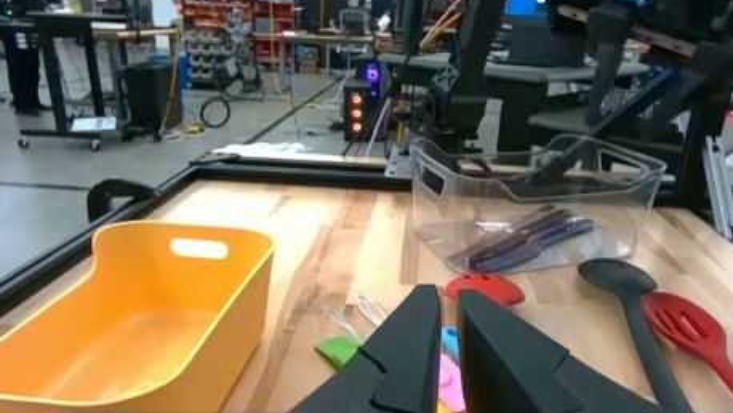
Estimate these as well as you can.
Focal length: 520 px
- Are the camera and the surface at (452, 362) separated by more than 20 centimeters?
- yes
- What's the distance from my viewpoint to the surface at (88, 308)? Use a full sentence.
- The surface at (88, 308) sits 39.2 centimeters from the camera.
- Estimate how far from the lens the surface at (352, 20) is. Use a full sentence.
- From the lens, the surface at (352, 20) is about 429.8 centimeters away.
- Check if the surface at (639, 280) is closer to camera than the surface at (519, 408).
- no
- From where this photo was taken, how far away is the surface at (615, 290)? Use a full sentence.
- In camera coordinates, the surface at (615, 290) has a depth of 48.0 centimeters.
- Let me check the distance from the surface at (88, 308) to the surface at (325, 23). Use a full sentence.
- The surface at (88, 308) and the surface at (325, 23) are 439.2 centimeters apart.
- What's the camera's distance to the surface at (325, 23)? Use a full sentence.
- The depth of the surface at (325, 23) is 446.7 centimeters.
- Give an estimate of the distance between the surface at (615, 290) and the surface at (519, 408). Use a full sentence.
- The estimated distance from the surface at (519, 408) to the surface at (615, 290) is 47.3 centimeters.
